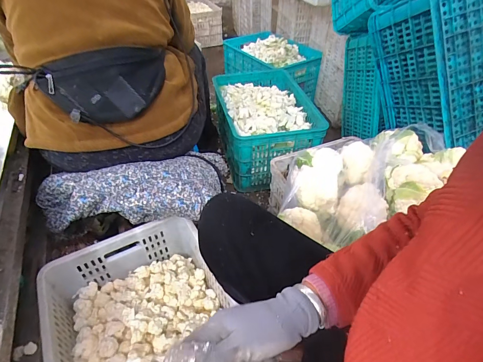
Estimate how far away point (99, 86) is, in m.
0.61
